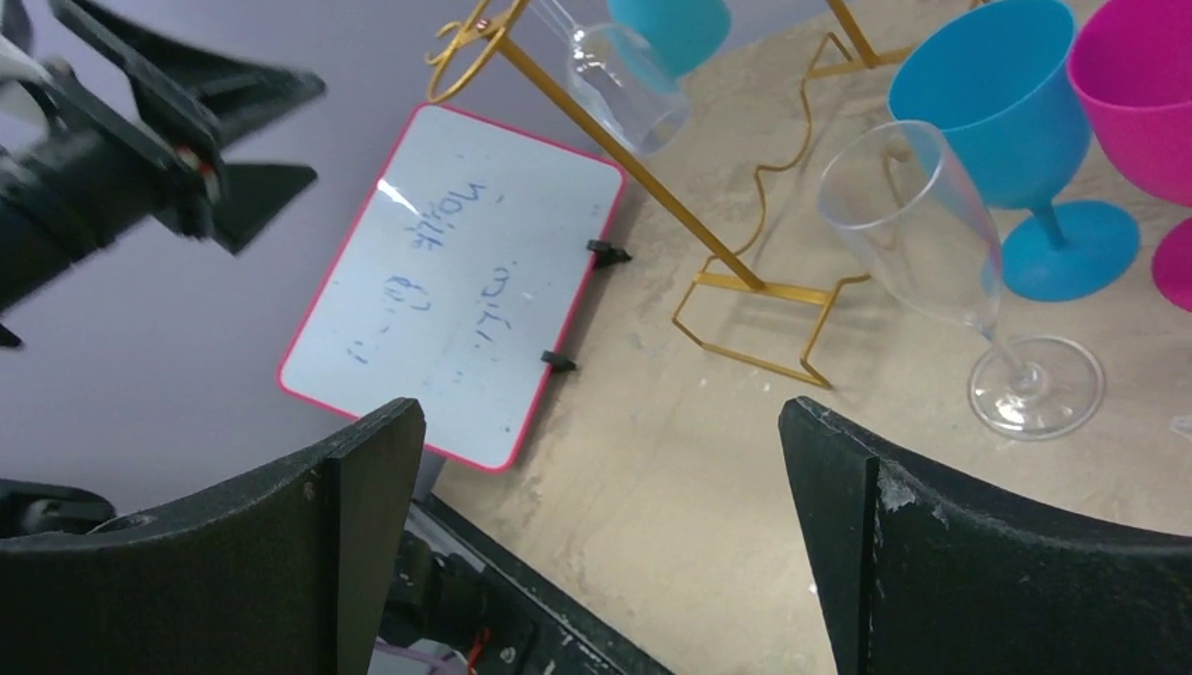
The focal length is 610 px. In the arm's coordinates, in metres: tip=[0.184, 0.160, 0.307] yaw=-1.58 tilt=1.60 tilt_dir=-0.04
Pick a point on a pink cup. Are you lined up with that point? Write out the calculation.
Pink cup: at (1132, 49)
Where the gripper would land if it went straight down: (1015, 651)
Offset right in the picture ≈ 0.171 m
Offset up in the picture ≈ 0.186 m
Picture right, in the arm's axes = (cos(yaw), sin(yaw)) = (cos(-1.58), sin(-1.58)) = (-0.009, -1.000)
Picture up, in the arm's axes = (-sin(yaw), cos(yaw)) = (1.000, -0.009)
Move = offset right × picture right + offset up × picture up = 0.171 × (-0.009, -1.000) + 0.186 × (1.000, -0.009) = (0.184, -0.173) m
Goal = tip + move = (0.184, 0.160) + (0.184, -0.173) = (0.368, -0.013) m
Distance to move = √(0.184² + (-0.173)²) = 0.253 m
Lined up (within 0.02 m)? 0.253 ≥ 0.02, so no
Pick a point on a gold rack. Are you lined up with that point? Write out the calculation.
Gold rack: at (489, 28)
Where the gripper would land if it went straight down: (1015, 651)
Offset right in the picture ≈ -0.052 m
Offset up in the picture ≈ 0.261 m
Picture right, in the arm's axes = (cos(yaw), sin(yaw)) = (cos(-1.58), sin(-1.58)) = (-0.009, -1.000)
Picture up, in the arm's axes = (-sin(yaw), cos(yaw)) = (1.000, -0.009)
Move = offset right × picture right + offset up × picture up = -0.052 × (-0.009, -1.000) + 0.261 × (1.000, -0.009) = (0.261, 0.050) m
Goal = tip + move = (0.184, 0.160) + (0.261, 0.050) = (0.445, 0.210) m
Distance to move = √(0.261² + 0.050²) = 0.266 m
Lined up (within 0.02 m)? 0.266 ≥ 0.02, so no
